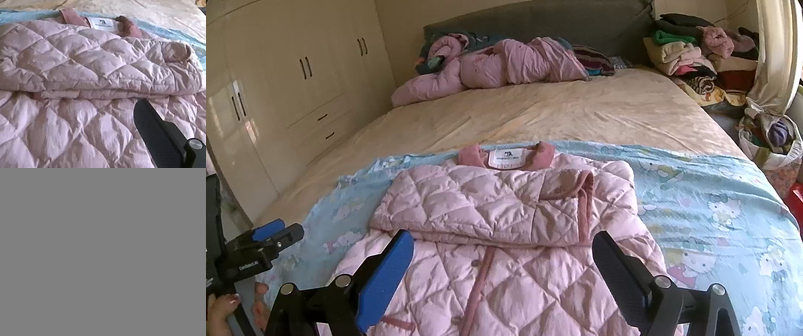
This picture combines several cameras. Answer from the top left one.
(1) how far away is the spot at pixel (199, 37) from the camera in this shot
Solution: 30.6 inches
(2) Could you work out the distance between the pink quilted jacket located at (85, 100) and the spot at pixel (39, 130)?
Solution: 3.9 inches
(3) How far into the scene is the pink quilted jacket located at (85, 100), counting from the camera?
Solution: 13.2 inches
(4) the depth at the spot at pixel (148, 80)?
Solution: 14.2 inches
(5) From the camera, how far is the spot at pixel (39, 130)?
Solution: 10.5 inches
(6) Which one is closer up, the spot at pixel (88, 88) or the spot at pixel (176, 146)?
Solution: the spot at pixel (176, 146)
